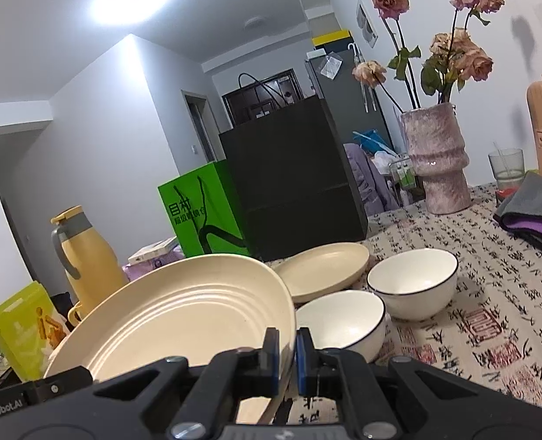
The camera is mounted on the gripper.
Question: Is it the spot at (73, 99) or the spot at (276, 218) that's farther from the camera?
1) the spot at (73, 99) 2) the spot at (276, 218)
Answer: 1

Question: Looking at this photo, what's the depth of the spot at (241, 274)?
1) 0.4 m 2) 0.8 m 3) 0.2 m 4) 0.1 m
Answer: 3

Question: Let me know the depth of the spot at (123, 104).
1) 20.8 m 2) 10.9 m 3) 5.7 m 4) 3.0 m
Answer: 4

